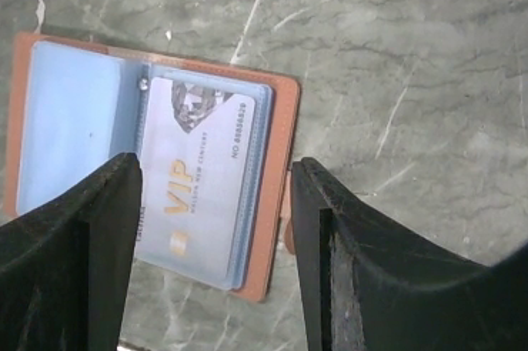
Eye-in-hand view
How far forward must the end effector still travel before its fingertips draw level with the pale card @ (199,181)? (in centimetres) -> 5.3
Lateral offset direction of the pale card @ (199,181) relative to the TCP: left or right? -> left
